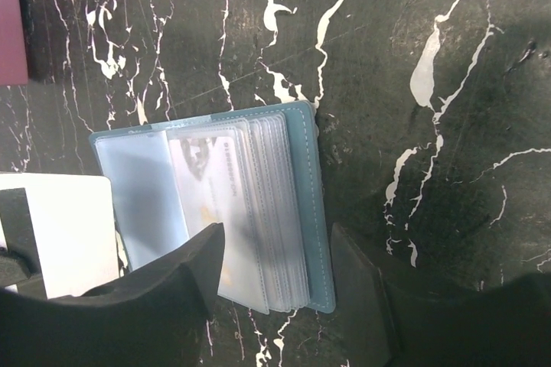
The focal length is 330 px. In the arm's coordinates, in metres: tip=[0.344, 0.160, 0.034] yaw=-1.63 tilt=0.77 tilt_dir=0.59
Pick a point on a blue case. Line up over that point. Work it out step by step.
Blue case: pixel (131, 148)
Spot straight below the gripper: (280, 227)
Error right in the picture ≈ -0.104 m
Error up in the picture ≈ 0.028 m
Picture right, in the arm's axes = (cos(yaw), sin(yaw)) = (cos(-1.63), sin(-1.63)) = (-0.059, -0.998)
Picture up, in the arm's axes = (-sin(yaw), cos(yaw)) = (0.998, -0.059)
Move = error right × picture right + error up × picture up = -0.104 × (-0.059, -0.998) + 0.028 × (0.998, -0.059) = (0.034, 0.102) m
Goal = tip + move = (0.344, 0.160) + (0.034, 0.102) = (0.378, 0.262) m
Distance to move = √(0.034² + 0.102²) = 0.108 m
Lined up before the move (within 0.02 m)? 0.108 ≥ 0.02, so no
